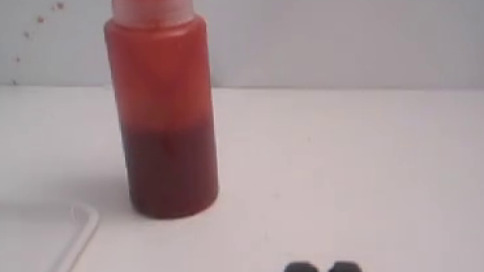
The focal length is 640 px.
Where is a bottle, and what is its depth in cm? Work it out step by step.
Location: (161, 109)
Edge pixels: (113, 81), (208, 69)
Size in pixels = sqrt((208 - 113)^2 + (81 - 69)^2) = 96 px
Actual size: about 6.9 cm
Distance = focal length * actual size / size in pixels = 640 * 6.9 / 96 = 46.0 cm
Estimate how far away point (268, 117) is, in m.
0.676
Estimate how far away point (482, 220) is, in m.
0.501
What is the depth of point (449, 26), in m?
0.705
